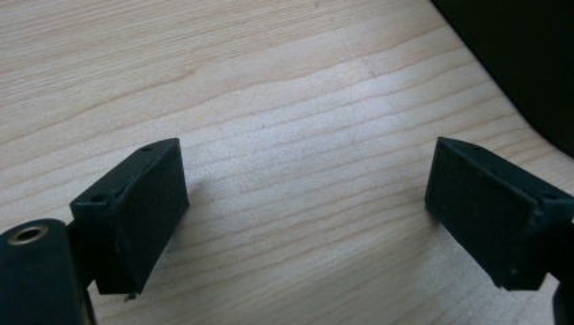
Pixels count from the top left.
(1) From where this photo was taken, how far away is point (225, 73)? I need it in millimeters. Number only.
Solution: 121
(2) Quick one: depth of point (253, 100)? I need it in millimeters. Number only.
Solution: 115
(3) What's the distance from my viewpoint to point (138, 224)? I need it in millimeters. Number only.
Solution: 65
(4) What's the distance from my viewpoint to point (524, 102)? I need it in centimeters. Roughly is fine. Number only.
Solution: 11
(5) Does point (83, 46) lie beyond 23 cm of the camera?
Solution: no
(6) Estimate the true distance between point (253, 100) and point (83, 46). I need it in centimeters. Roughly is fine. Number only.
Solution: 8
